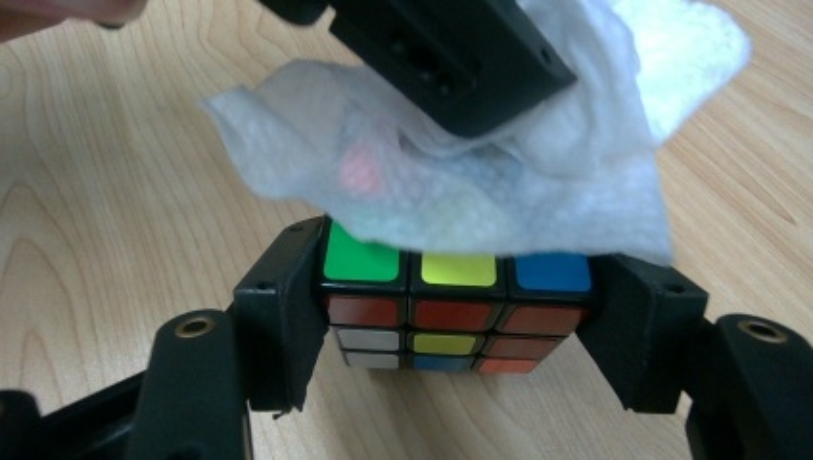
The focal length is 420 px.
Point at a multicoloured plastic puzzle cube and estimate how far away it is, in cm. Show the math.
Position in the image: (451, 311)
Endpoints: (320, 290), (577, 325)
Span in pixels = √((577 − 320)² + (325 − 290)²) = 259 px
Actual span ≈ 5.2 cm
Distance = focal length × actual span ÷ span in pixels = 420 × 5.2 ÷ 259 = 8.4 cm
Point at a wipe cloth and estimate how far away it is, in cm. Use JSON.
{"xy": [537, 181], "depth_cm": 8.9}
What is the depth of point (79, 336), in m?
0.138
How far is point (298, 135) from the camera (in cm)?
9.0
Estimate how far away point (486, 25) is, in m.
0.061
